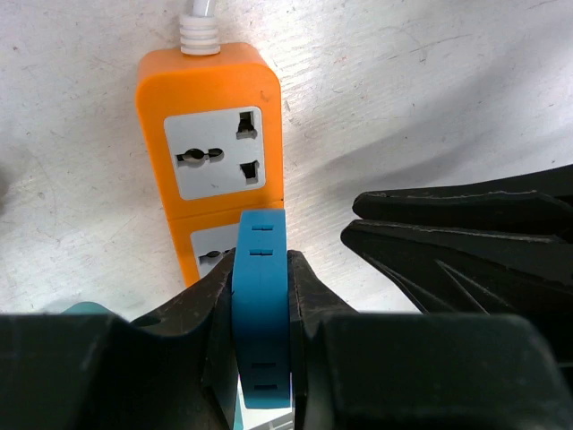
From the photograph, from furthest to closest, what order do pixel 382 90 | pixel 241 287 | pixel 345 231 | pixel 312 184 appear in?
pixel 312 184 > pixel 382 90 > pixel 345 231 > pixel 241 287

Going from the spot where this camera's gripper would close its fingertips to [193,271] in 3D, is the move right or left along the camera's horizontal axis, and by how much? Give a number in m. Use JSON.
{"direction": "left", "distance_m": 0.034}

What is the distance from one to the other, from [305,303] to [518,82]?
0.577 feet

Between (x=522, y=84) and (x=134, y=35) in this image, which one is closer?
(x=134, y=35)

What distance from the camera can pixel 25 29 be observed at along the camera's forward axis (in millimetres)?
117

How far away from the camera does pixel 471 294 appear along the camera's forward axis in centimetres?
13.0

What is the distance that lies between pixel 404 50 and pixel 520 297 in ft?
0.366

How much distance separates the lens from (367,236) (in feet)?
0.446

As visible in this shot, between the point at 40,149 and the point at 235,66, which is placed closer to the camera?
the point at 235,66

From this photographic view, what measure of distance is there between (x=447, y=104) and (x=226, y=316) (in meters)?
0.160

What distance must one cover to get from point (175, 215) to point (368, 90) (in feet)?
0.340

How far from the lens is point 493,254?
0.361 ft

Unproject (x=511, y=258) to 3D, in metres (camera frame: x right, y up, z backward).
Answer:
(0.071, -0.012, -0.107)

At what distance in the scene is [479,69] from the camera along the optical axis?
17.0 cm

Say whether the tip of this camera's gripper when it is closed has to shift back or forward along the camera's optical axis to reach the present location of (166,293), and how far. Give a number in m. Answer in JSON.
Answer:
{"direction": "forward", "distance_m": 0.056}

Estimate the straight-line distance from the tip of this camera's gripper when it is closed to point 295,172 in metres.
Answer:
0.051

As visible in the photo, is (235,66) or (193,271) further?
(193,271)

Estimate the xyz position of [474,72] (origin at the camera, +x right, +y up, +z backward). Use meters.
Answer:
(0.096, 0.072, -0.171)

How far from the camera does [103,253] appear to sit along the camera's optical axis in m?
0.177

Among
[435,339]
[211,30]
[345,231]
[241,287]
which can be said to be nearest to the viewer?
[435,339]

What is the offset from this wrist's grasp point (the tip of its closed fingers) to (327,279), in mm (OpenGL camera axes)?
(37, -24, -85)

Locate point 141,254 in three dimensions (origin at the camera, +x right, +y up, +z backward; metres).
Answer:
(-0.073, -0.019, -0.184)

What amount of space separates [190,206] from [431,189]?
0.096 m

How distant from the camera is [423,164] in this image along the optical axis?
0.645ft

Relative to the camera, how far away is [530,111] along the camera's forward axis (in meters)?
0.194

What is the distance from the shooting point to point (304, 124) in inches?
6.47

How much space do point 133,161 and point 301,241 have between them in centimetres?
10.1
